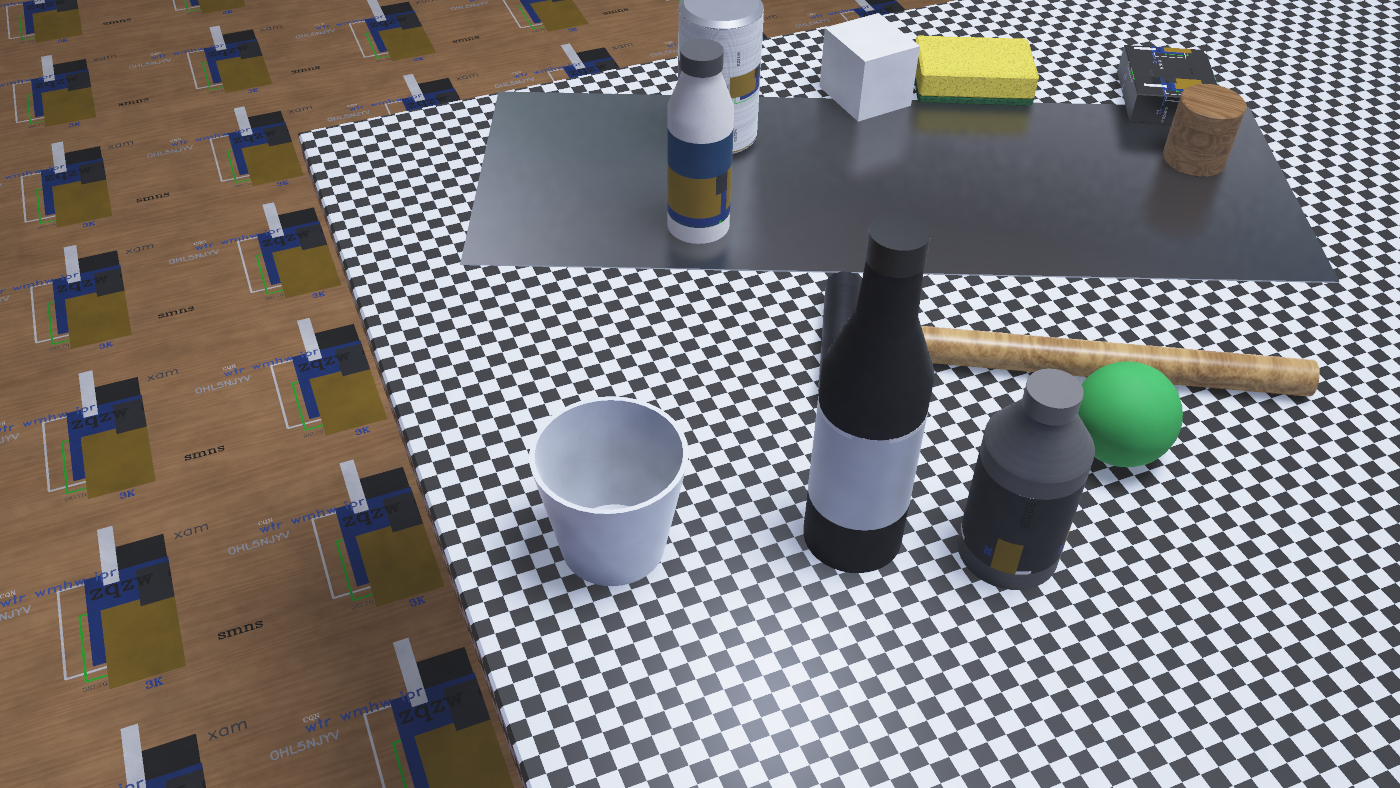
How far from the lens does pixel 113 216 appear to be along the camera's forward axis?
6.923ft

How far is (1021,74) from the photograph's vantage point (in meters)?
1.117

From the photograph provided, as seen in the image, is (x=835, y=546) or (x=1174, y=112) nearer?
(x=835, y=546)

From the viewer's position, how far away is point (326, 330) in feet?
6.320

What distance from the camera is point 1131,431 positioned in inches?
31.31

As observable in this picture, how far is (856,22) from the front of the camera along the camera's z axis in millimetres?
1119

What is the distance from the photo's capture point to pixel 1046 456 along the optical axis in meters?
0.699

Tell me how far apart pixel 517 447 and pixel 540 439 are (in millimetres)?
107

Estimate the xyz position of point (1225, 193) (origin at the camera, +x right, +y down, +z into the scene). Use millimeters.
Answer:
(421, -161, 1050)

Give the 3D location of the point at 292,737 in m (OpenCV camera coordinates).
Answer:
(-0.452, 0.381, 1.452)

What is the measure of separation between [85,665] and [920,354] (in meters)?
1.222

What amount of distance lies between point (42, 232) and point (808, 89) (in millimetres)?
1468

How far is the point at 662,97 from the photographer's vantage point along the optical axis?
1136 millimetres

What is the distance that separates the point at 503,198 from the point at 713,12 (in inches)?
8.52

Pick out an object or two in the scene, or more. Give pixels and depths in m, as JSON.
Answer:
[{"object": "box", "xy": [1159, 80], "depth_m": 1.117}, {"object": "ball", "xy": [1130, 413], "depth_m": 0.794}]

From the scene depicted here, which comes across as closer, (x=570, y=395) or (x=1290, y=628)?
(x=1290, y=628)

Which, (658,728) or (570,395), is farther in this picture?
(570,395)

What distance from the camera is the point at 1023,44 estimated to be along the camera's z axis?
3.783ft
